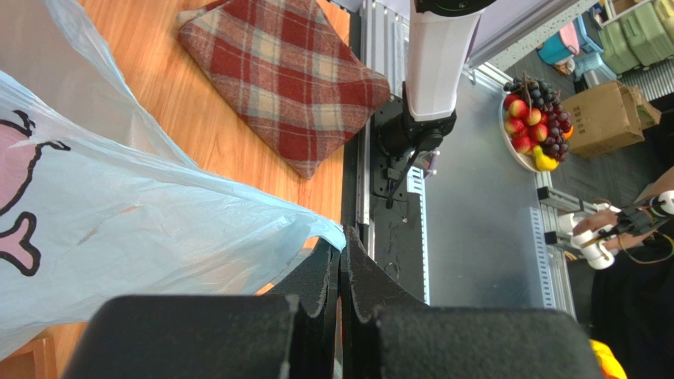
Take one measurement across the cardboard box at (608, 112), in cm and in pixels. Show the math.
True size: about 52.5 cm
Edges: (600, 85), (620, 147)
Size in the image = sqrt((620 - 600)^2 + (147 - 85)^2) = 65 px
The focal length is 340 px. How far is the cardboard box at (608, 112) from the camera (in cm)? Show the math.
Depth = focal length * true size / size in the image = 340 * 52.5 / 65 = 274.6 cm
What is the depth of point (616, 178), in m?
3.25
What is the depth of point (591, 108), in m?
2.76
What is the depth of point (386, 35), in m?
0.67
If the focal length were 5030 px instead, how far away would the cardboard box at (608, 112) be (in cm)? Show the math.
Depth = focal length * true size / size in the image = 5030 * 52.5 / 65 = 4062.7 cm
